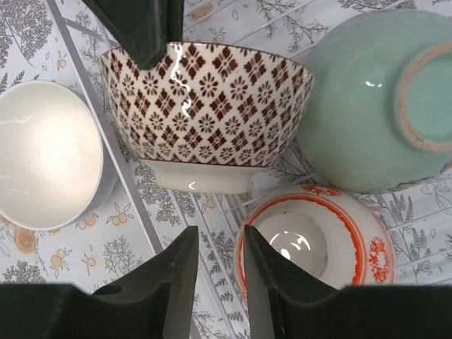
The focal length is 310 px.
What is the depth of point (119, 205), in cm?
30.0
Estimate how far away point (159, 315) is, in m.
0.06
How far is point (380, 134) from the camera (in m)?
0.17
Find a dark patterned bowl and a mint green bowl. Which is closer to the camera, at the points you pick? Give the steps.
Dark patterned bowl: at (216, 110), depth ≈ 12.2 cm
Mint green bowl: at (388, 121), depth ≈ 16.1 cm
Comparison: 12.2 < 16.1
Closer to the camera: dark patterned bowl
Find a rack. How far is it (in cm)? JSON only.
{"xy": [232, 208], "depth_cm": 27.6}
